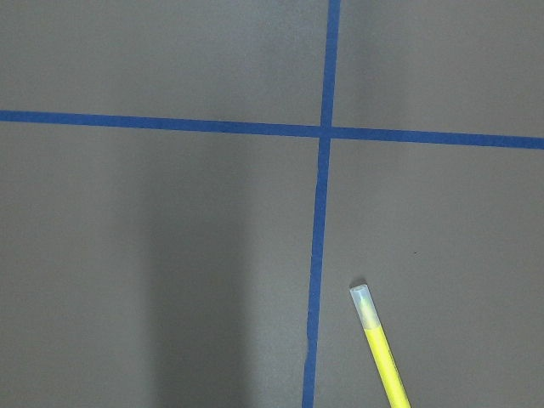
The image puts the spot at x=358, y=340 at a depth of 35.0 cm.
The range from the camera to the spot at x=227, y=390 is 35.6 cm.
From where the picture was taken, the spot at x=496, y=285 is about 34.5 cm away.
The spot at x=292, y=81 appears at a camera distance of 34.6 cm.
The spot at x=358, y=340 lies at a distance from the spot at x=496, y=285 of about 13.1 cm.
